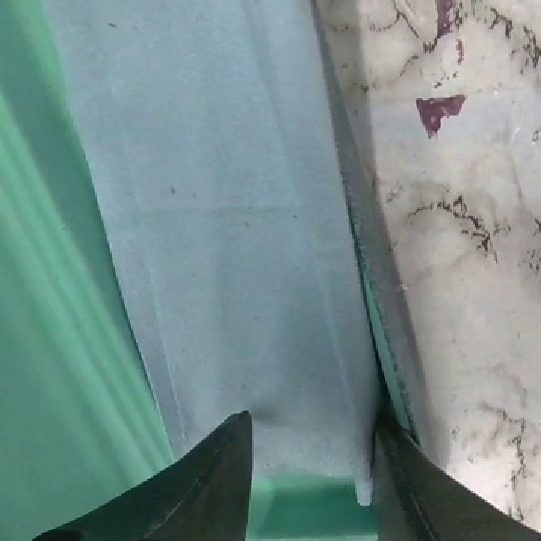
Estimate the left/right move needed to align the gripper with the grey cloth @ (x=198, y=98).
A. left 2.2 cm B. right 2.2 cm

A

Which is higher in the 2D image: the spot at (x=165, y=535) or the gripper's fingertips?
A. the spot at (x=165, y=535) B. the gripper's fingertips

B

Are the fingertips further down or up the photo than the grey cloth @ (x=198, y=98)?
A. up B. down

B

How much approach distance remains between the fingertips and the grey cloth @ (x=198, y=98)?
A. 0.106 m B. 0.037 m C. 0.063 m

B

